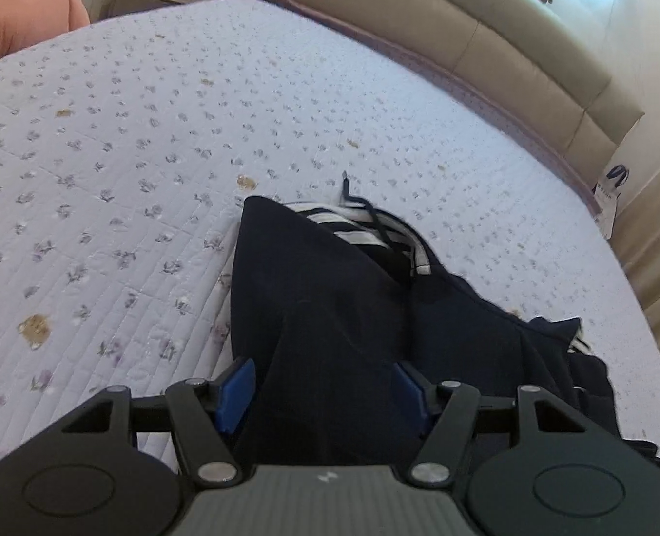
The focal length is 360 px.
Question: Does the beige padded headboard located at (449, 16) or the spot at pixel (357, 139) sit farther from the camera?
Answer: The beige padded headboard located at (449, 16)

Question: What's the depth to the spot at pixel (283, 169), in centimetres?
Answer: 36.9 centimetres

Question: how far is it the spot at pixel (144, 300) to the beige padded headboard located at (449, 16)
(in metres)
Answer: 1.460 metres

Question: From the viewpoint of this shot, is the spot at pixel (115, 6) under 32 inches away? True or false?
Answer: False

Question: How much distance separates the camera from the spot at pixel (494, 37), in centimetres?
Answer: 113.0 centimetres

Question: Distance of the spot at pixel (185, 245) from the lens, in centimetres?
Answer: 24.7 centimetres

